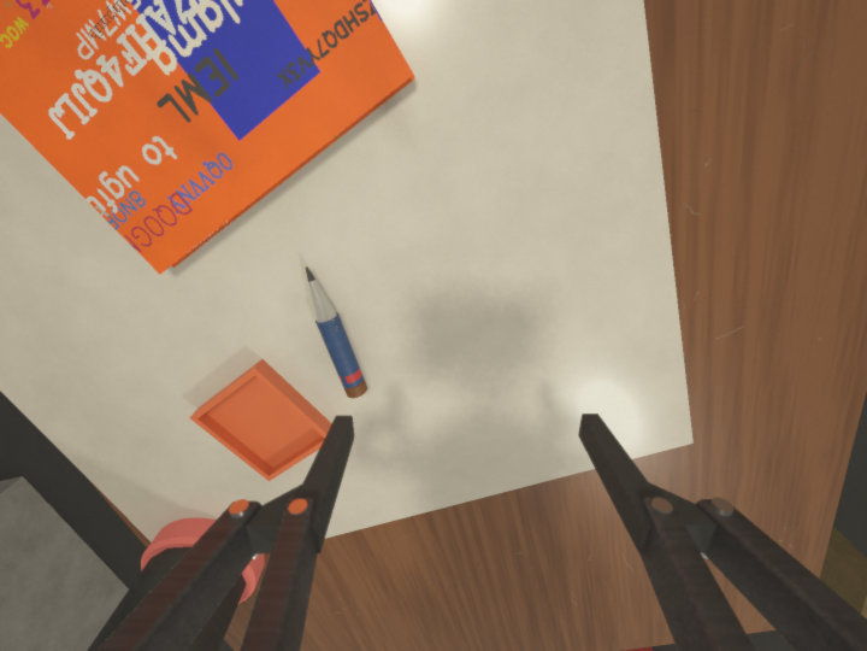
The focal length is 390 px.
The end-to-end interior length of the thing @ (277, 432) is 6.3 cm.
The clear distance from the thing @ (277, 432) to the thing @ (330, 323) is 3.0 cm.
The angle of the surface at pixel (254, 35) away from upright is 90°.
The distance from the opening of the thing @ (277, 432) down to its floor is 0.8 cm.
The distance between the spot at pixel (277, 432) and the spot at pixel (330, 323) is 10.0 cm.
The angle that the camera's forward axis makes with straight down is 25°.
